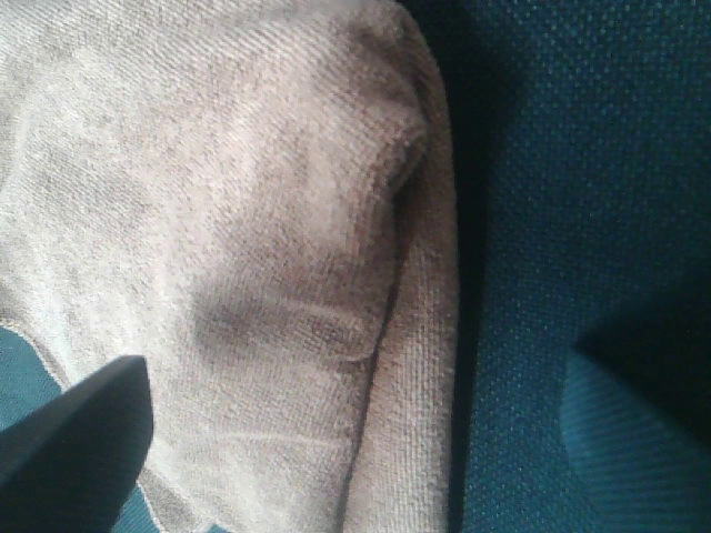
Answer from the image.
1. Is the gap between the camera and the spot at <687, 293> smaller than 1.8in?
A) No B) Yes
A) No
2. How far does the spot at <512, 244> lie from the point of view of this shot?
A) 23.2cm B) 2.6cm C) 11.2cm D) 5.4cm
C) 11.2cm
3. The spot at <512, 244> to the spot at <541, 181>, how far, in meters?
0.014m
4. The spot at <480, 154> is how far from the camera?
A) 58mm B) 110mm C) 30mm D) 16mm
B) 110mm
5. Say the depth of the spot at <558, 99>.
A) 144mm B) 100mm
B) 100mm
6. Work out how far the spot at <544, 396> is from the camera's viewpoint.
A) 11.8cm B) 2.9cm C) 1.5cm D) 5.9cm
A) 11.8cm
